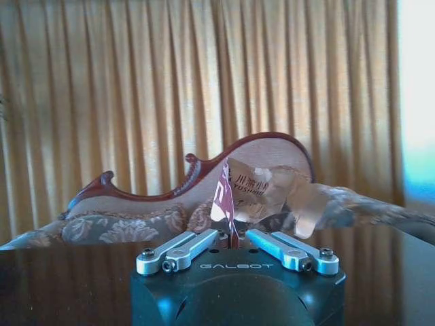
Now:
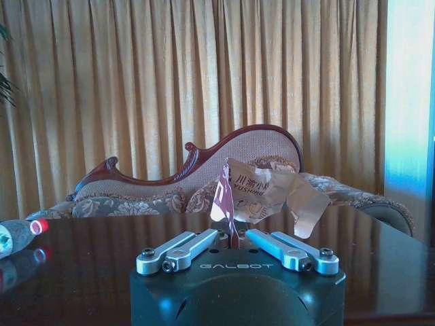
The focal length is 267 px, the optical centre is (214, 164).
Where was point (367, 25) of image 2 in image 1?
[375, 26]
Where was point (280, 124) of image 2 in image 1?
[287, 132]
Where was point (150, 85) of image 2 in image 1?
[149, 95]
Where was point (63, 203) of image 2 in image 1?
[53, 223]
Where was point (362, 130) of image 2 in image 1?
[375, 136]
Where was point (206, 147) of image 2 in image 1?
[209, 158]
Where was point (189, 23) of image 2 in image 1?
[188, 30]
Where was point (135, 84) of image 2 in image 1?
[133, 94]
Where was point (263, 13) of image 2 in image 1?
[265, 17]
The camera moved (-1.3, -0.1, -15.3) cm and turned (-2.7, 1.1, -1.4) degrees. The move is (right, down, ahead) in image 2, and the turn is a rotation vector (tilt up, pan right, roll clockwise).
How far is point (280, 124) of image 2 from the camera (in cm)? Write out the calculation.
Same point in image 1: (287, 132)
Lens distortion: small
Without the rotation = (287, 132) rotated by (2.7, -1.1, 1.4) degrees = (283, 121)
Parallax in x = 283 - 280 = 3 px, too small to triangulate
Depth by eye: about 246.8 cm
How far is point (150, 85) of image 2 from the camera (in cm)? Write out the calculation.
Same point in image 1: (149, 95)
Lens distortion: small
Without the rotation = (149, 95) rotated by (2.7, -1.1, 1.4) degrees = (145, 79)
Parallax in y = 79 - 85 = -6 px, too small to triangulate
Depth by eye: about 236.0 cm
